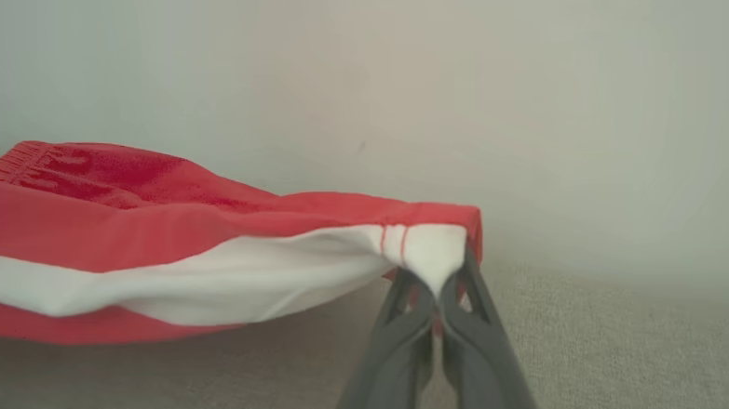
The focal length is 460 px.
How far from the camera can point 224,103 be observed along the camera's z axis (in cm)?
51.2

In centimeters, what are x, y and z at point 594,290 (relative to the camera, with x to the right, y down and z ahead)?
(14.8, 5.5, 27.0)

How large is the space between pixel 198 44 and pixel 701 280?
54.7 cm

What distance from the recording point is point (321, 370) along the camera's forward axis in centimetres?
22.3

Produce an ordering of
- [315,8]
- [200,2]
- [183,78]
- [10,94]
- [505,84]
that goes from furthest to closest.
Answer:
[10,94]
[183,78]
[200,2]
[315,8]
[505,84]

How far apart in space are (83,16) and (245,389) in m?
0.476

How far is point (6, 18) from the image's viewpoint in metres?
0.570

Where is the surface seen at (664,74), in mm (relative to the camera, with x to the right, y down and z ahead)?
(236, -106, 329)

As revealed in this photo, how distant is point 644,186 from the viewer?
1.221ft

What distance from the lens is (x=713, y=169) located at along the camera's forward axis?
1.120 feet

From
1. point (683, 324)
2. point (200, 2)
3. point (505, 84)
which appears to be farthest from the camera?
point (200, 2)

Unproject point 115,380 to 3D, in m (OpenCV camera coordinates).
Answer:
(-0.113, 0.082, 0.224)

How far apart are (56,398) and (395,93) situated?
329 mm

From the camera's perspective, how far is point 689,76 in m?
0.321

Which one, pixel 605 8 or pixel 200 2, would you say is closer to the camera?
pixel 605 8

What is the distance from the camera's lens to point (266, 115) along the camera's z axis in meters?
0.498

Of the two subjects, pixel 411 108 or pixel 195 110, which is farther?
pixel 195 110

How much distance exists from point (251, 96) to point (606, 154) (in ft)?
1.147

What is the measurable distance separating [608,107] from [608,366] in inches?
9.20

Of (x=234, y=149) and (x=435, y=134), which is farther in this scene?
(x=234, y=149)

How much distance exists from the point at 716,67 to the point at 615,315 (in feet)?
0.723

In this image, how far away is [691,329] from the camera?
23.6cm

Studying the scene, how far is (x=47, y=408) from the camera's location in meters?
0.213
